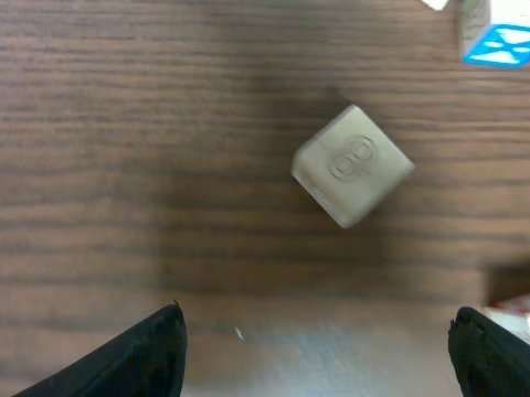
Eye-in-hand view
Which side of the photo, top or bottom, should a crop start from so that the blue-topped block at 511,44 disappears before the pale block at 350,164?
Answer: top
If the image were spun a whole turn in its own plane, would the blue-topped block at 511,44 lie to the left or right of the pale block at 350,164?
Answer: right
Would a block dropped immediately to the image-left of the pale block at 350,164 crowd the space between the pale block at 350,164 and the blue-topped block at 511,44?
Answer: no
